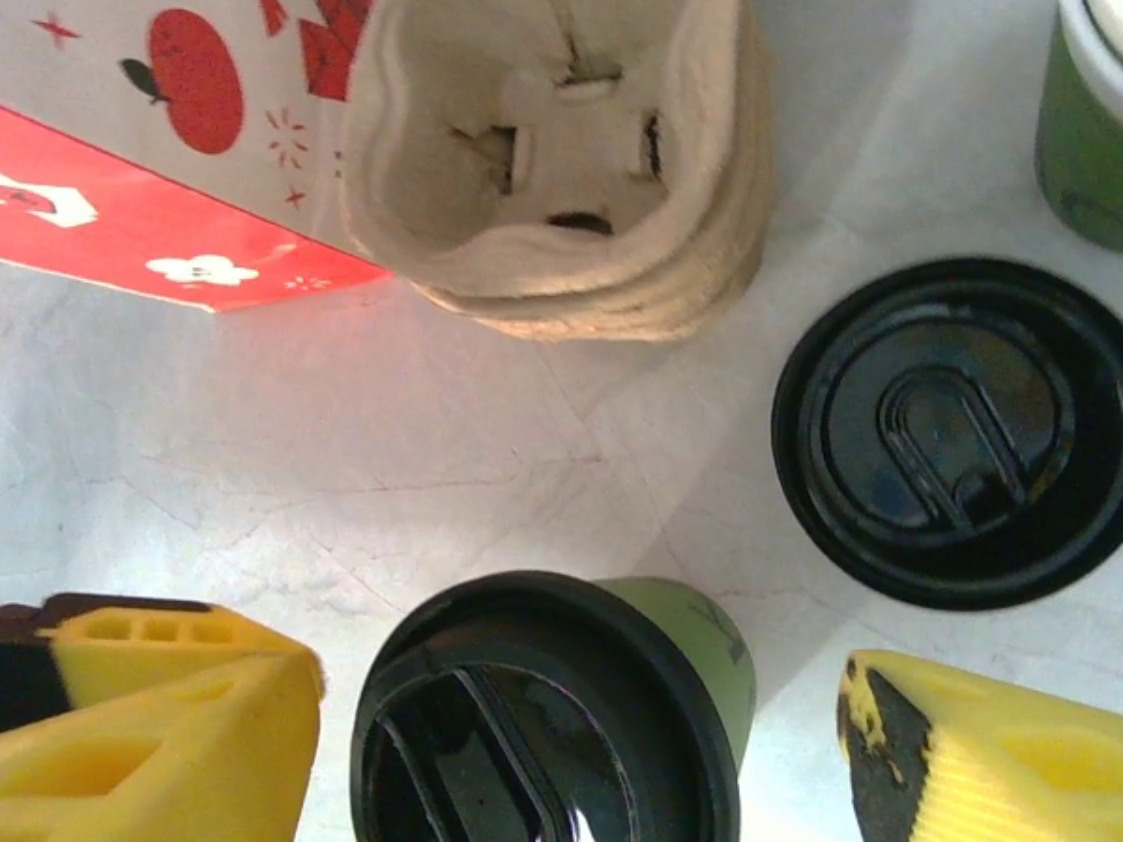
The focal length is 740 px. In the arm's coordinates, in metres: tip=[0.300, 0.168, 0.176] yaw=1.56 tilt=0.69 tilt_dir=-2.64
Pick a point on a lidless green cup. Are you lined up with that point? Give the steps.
Lidless green cup: pixel (1107, 92)
Going straight down, the gripper lands at: (764, 576)
Error right in the image ≈ 0.079 m
Error up in the image ≈ 0.095 m
Image right, in the arm's axes = (cos(yaw), sin(yaw)) = (cos(1.56), sin(1.56)) = (0.011, 1.000)
Image up, in the arm's axes = (-sin(yaw), cos(yaw)) = (-1.000, 0.011)
Move = error right × image right + error up × image up = 0.079 × (0.011, 1.000) + 0.095 × (-1.000, 0.011) = (-0.094, 0.080) m
Goal = tip + move = (0.300, 0.168) + (-0.094, 0.080) = (0.206, 0.248) m
Distance to move = √((-0.094)² + 0.080²) = 0.123 m
Lined up (within 0.02 m)? 0.123 ≥ 0.02, so no
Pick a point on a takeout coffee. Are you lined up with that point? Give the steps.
Takeout coffee: pixel (538, 728)
Going straight down, the gripper lands at: (764, 576)
Error right in the image ≈ -0.027 m
Error up in the image ≈ -0.019 m
Image right, in the arm's axes = (cos(yaw), sin(yaw)) = (cos(1.56), sin(1.56)) = (0.011, 1.000)
Image up, in the arm's axes = (-sin(yaw), cos(yaw)) = (-1.000, 0.011)
Move = error right × image right + error up × image up = -0.027 × (0.011, 1.000) + (-0.019) × (-1.000, 0.011) = (0.019, -0.027) m
Goal = tip + move = (0.300, 0.168) + (0.019, -0.027) = (0.319, 0.141) m
Distance to move = √(0.019² + (-0.027)²) = 0.033 m
Lined up (within 0.02 m)? 0.033 ≥ 0.02, so no
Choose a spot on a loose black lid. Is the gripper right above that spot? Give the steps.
Loose black lid: pixel (966, 431)
Going straight down, the gripper lands at: (764, 576)
Error right in the image ≈ 0.061 m
Error up in the image ≈ 0.043 m
Image right, in the arm's axes = (cos(yaw), sin(yaw)) = (cos(1.56), sin(1.56)) = (0.011, 1.000)
Image up, in the arm's axes = (-sin(yaw), cos(yaw)) = (-1.000, 0.011)
Move = error right × image right + error up × image up = 0.061 × (0.011, 1.000) + 0.043 × (-1.000, 0.011) = (-0.042, 0.061) m
Goal = tip + move = (0.300, 0.168) + (-0.042, 0.061) = (0.258, 0.229) m
Distance to move = √((-0.042)² + 0.061²) = 0.074 m
Lined up (within 0.02 m)? 0.074 ≥ 0.02, so no
